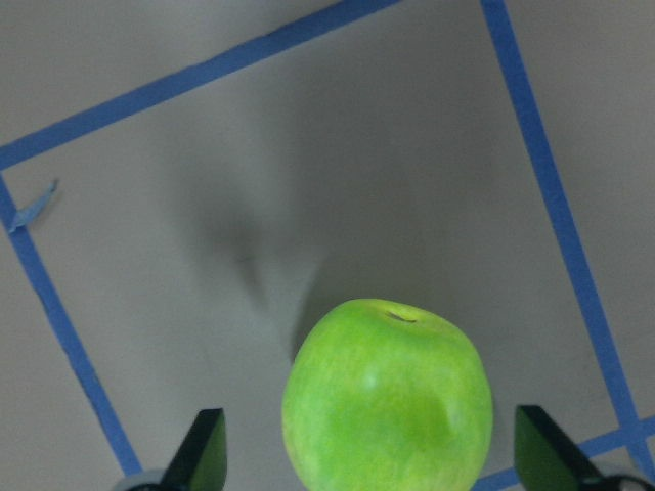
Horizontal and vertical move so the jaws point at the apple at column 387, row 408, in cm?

0.6 cm to the right and 0.5 cm up

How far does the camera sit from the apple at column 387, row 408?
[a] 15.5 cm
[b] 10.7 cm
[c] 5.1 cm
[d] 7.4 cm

[a]

